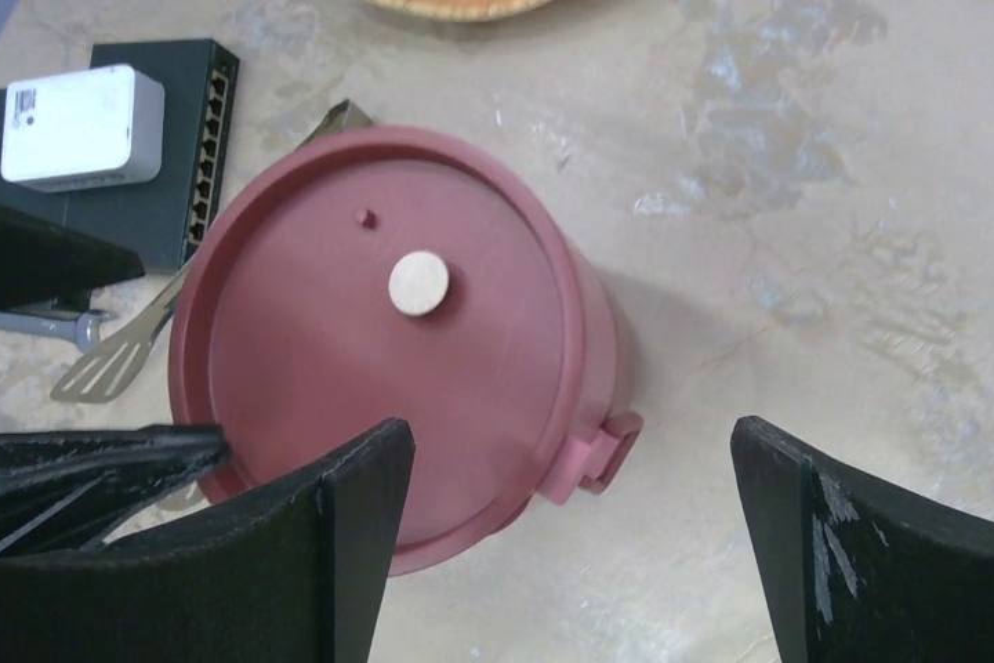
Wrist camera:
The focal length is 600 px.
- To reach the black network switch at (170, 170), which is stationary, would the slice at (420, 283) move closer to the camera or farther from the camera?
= farther
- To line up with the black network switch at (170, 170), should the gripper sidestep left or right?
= left
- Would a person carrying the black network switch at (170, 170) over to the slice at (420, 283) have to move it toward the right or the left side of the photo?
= right
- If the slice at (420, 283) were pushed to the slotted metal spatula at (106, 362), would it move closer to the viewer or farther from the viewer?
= farther
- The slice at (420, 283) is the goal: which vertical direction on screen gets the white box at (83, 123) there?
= down
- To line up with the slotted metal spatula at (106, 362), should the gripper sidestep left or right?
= left
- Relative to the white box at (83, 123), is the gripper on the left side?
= no
